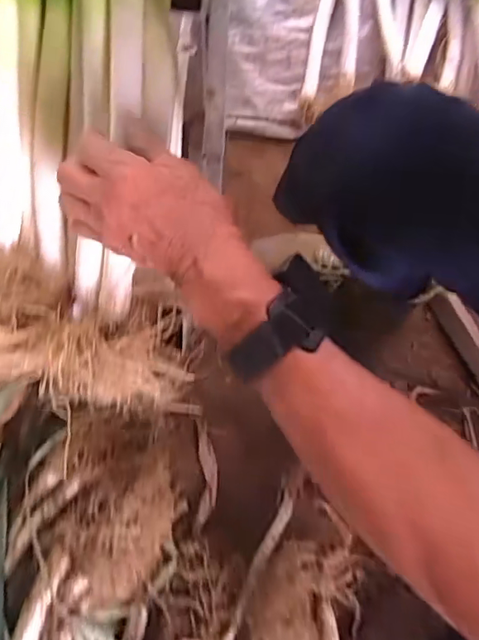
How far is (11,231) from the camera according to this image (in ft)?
1.427

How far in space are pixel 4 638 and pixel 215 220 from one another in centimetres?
56.9

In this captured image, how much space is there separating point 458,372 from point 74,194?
0.633m

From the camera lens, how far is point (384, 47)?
712mm

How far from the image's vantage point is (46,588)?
24.90 inches

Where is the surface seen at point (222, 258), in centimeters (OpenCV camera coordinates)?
(-1.2, -4.4, 32.8)

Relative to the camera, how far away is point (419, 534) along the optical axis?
287 mm

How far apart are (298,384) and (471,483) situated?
98 millimetres

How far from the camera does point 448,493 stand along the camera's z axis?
29.4cm

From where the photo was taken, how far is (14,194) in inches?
16.99

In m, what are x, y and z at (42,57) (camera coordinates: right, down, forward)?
(-0.172, -0.229, 0.389)

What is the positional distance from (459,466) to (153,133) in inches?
11.18

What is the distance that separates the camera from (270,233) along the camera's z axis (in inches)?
29.89

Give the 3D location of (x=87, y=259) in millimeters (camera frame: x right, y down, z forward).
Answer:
(-133, -58, 436)

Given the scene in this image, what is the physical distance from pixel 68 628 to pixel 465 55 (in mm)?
872

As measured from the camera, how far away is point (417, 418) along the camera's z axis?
0.320 meters

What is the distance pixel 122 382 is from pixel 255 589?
17.43 inches

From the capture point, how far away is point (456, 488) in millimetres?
296
